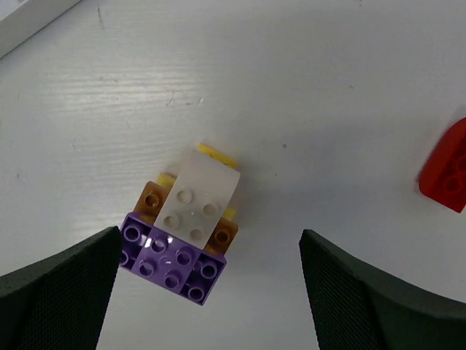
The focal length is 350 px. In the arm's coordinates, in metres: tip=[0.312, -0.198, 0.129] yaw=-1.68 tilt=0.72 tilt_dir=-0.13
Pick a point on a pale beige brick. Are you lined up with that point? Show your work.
Pale beige brick: at (199, 206)
Spot straight below the gripper: (211, 211)
Error right in the picture ≈ -0.006 m
Error up in the picture ≈ 0.002 m
Picture right, in the arm's axes = (cos(yaw), sin(yaw)) = (cos(-1.68), sin(-1.68)) = (-0.109, -0.994)
Picture up, in the arm's axes = (-sin(yaw), cos(yaw)) = (0.994, -0.109)
Move = error right * picture right + error up * picture up = -0.006 * (-0.109, -0.994) + 0.002 * (0.994, -0.109) = (0.003, 0.006) m
Goal = tip + move = (0.312, -0.198) + (0.003, 0.006) = (0.315, -0.192) m
Distance to move = sqrt(0.003^2 + 0.006^2) = 0.007 m
Lined up (within 0.02 m)? 0.007 < 0.02, so yes
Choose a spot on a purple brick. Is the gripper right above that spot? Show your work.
Purple brick: at (173, 265)
Spot straight below the gripper: (211, 211)
Error right in the picture ≈ -0.022 m
Error up in the picture ≈ -0.032 m
Picture right, in the arm's axes = (cos(yaw), sin(yaw)) = (cos(-1.68), sin(-1.68)) = (-0.109, -0.994)
Picture up, in the arm's axes = (-sin(yaw), cos(yaw)) = (0.994, -0.109)
Move = error right * picture right + error up * picture up = -0.022 * (-0.109, -0.994) + (-0.032) * (0.994, -0.109) = (-0.029, 0.025) m
Goal = tip + move = (0.312, -0.198) + (-0.029, 0.025) = (0.283, -0.173) m
Distance to move = sqrt((-0.029)^2 + 0.025^2) = 0.038 m
Lined up (within 0.02 m)? 0.038 >= 0.02, so no
